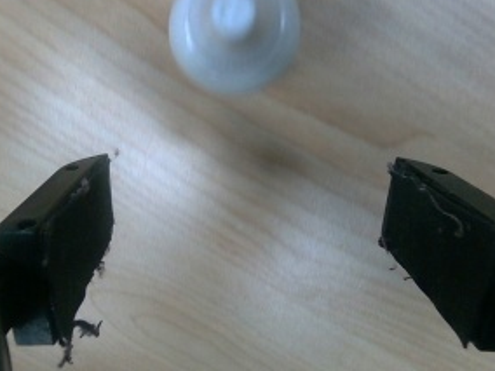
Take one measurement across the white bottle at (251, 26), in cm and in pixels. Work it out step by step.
True size ≈ 4.6 cm
Edge pixels: (169, 26), (298, 26)
Size in pixels = 298 - 169 = 129 px
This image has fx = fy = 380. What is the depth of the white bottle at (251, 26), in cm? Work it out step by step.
Depth = focal length · true size / size in pixels = 380 · 4.6 / 129 = 13.6 cm
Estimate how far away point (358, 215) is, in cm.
15.0
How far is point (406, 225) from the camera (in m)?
0.091
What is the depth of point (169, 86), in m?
0.141
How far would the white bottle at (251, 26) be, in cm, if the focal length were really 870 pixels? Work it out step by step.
Depth = focal length · true size / size in pixels = 870 · 4.6 / 129 = 31.0 cm
